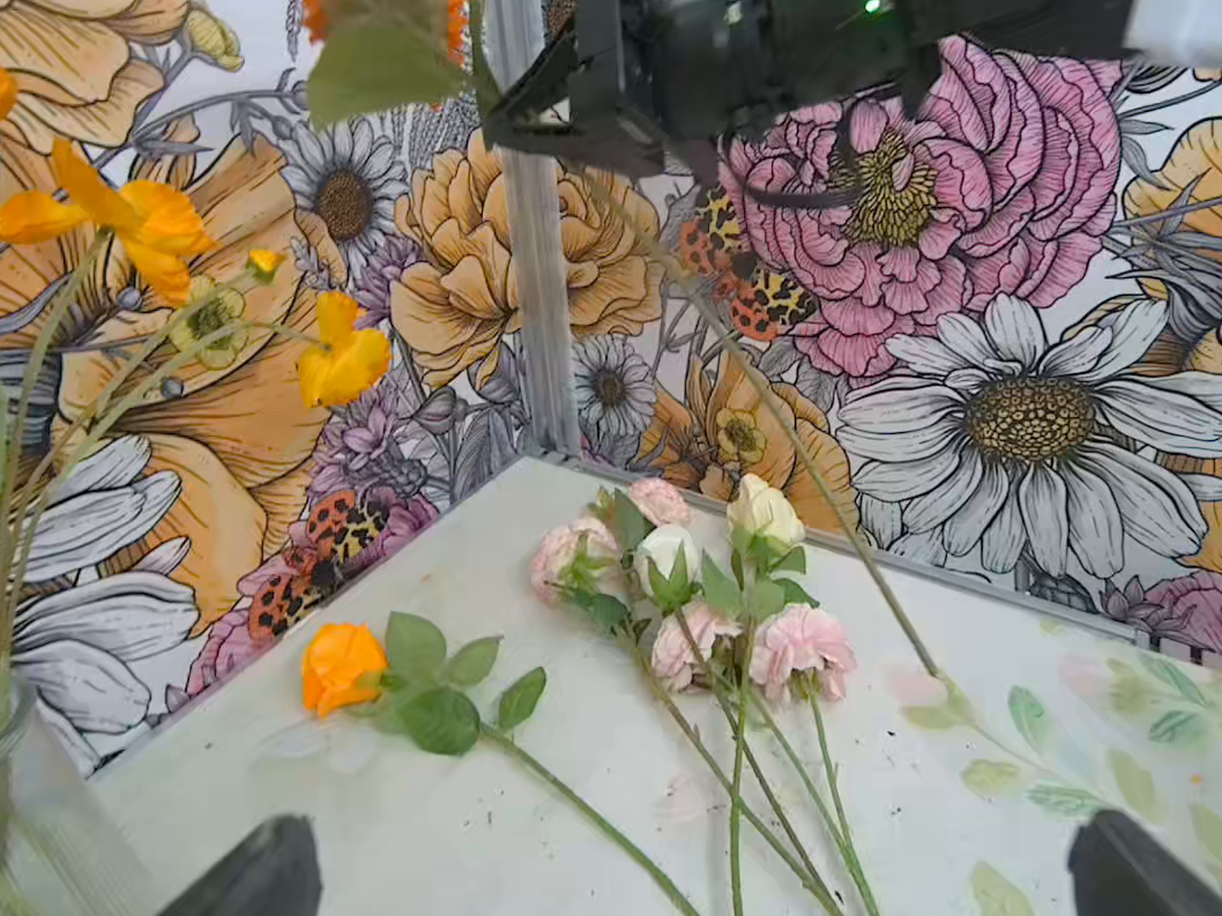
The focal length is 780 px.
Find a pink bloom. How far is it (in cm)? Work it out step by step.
Position in the image: (798, 639)
Endpoints: (752, 654), (853, 650)
Span in the image = sqrt((853 - 752)^2 + (654 - 650)^2) = 101 px
Actual span: about 7.2 cm
Depth = focal length * actual span / span in the image = 780 * 7.2 / 101 = 55.6 cm
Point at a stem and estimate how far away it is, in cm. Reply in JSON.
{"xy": [490, 730], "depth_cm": 55.1}
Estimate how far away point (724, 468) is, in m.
0.867
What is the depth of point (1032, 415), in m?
0.675
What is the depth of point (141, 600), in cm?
56.9
